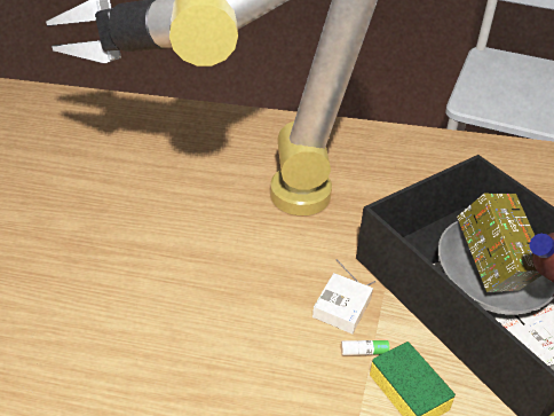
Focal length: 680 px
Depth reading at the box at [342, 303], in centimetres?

108.7

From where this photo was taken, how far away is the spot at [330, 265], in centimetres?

118.4

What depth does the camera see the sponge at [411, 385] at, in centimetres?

96.6

